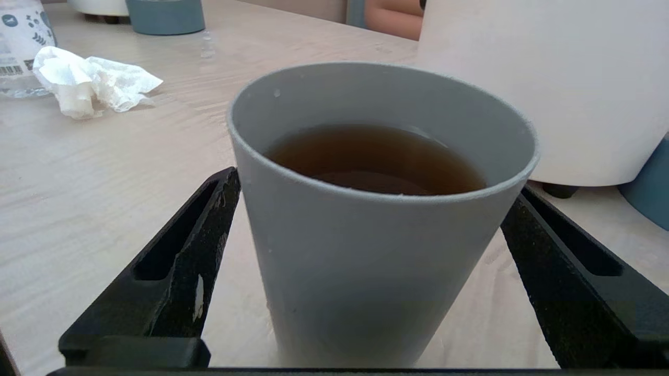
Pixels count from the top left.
What's the depth of pixel (586, 255) in this frame? Report lengths in centimetres. Tell me briefly.
Answer:
Pixel (586, 255) lies at roughly 8.7 cm from the camera.
Any idea how far pixel (608, 272) is from pixel (297, 142)? Report lengths in centimetres. Tell me briefly.
Answer:
Pixel (608, 272) and pixel (297, 142) are 9.5 cm apart.
Pixel (365, 172) to pixel (311, 270), how far? Report lengths in centimetres. Tell me briefly.
Answer:
The vector from pixel (365, 172) to pixel (311, 270) has a length of 6.3 cm.
Is pixel (297, 142) in front of pixel (608, 272), as seen from the camera? Return a boolean.
Answer:
false
